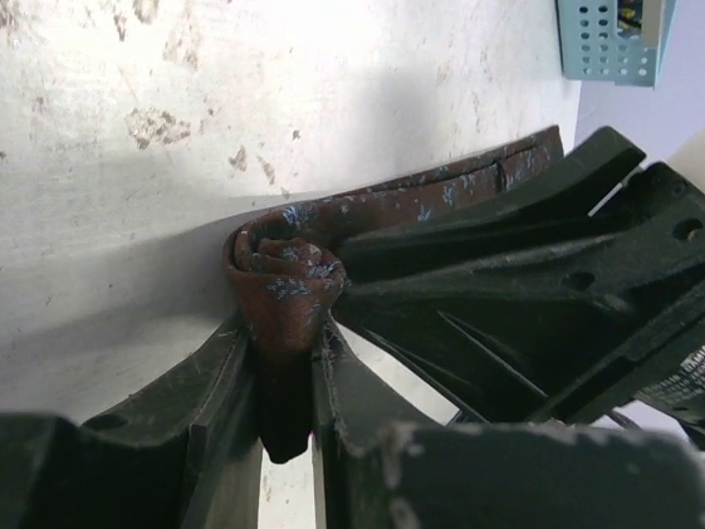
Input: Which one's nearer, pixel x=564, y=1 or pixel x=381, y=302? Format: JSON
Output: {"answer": "pixel x=381, y=302"}
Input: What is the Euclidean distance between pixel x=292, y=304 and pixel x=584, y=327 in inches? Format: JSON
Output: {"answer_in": 4.5}
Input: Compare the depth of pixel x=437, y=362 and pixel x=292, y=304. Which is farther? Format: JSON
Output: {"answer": "pixel x=437, y=362"}
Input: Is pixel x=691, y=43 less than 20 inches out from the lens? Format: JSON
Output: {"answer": false}
